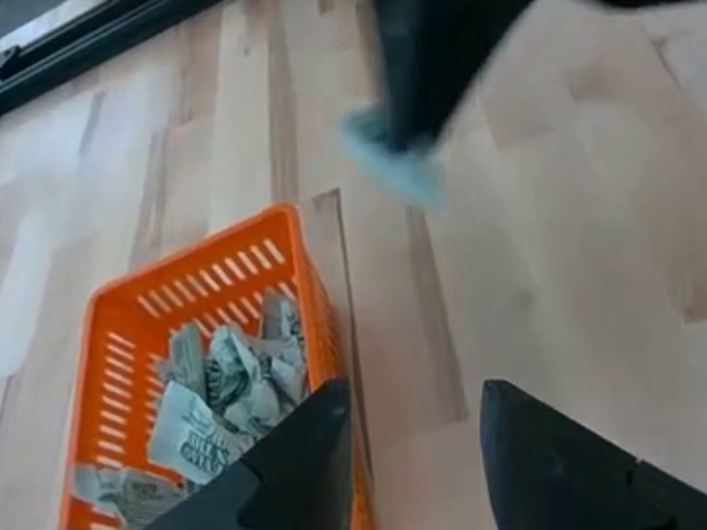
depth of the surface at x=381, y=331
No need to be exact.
29 centimetres
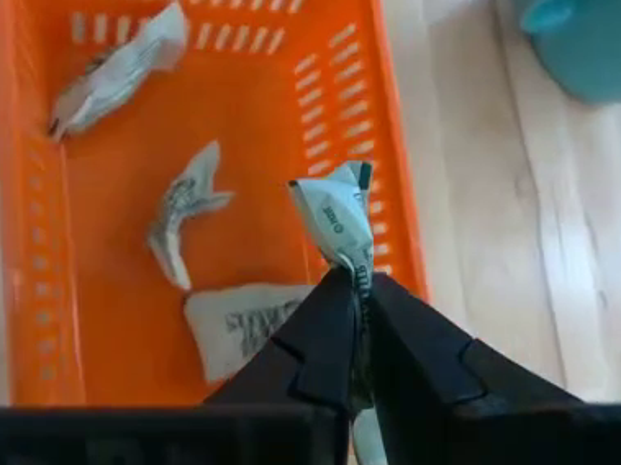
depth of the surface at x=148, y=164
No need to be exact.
19 centimetres
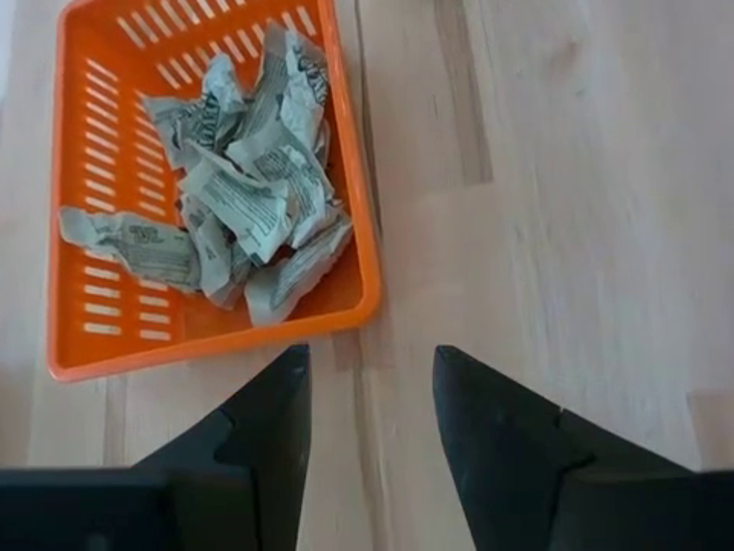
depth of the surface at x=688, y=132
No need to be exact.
17 centimetres
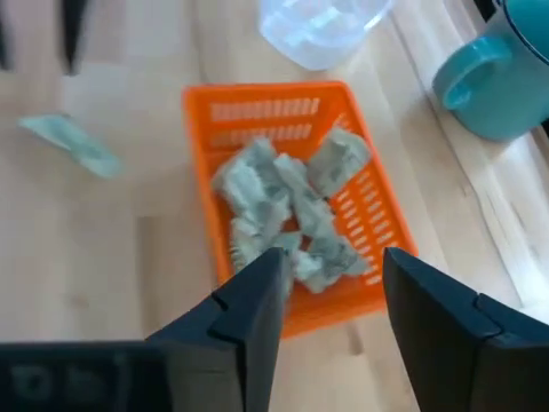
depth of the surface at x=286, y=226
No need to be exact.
25 centimetres
